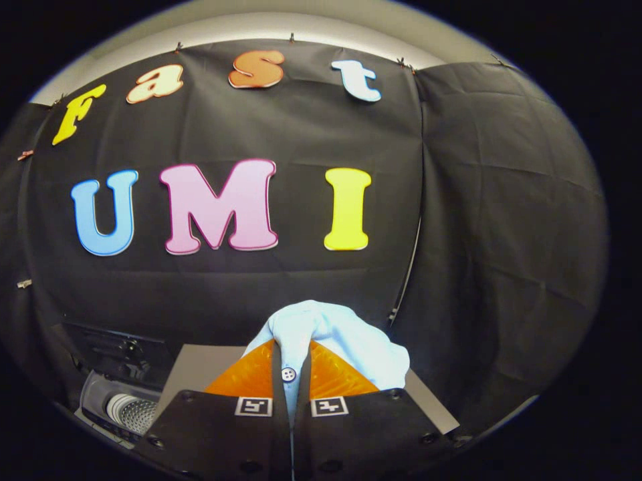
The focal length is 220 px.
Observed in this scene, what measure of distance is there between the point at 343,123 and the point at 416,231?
53.5 cm

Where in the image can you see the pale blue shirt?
(330, 334)

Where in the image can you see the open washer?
(126,408)

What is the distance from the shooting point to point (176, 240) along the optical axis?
561mm

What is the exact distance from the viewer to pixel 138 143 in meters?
0.450

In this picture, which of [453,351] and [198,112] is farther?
[453,351]

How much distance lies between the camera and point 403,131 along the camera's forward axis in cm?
71.7

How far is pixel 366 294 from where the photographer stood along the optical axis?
2.630 ft

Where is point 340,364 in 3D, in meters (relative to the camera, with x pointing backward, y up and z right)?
(-0.100, -0.076, 0.012)

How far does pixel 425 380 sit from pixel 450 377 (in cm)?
13.1

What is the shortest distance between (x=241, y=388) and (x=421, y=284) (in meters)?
0.852

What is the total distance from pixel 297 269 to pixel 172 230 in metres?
0.423

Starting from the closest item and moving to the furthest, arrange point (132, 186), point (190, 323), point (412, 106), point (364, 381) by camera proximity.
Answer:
point (364, 381)
point (132, 186)
point (190, 323)
point (412, 106)

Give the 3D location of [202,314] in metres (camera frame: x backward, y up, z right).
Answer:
(-0.624, -0.290, -0.397)

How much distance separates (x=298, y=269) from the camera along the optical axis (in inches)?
27.47

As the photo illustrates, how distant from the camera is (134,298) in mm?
533

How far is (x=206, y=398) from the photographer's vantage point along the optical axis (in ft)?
0.175

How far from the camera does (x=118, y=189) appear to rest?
45.8cm

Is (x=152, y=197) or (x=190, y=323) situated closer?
(x=152, y=197)
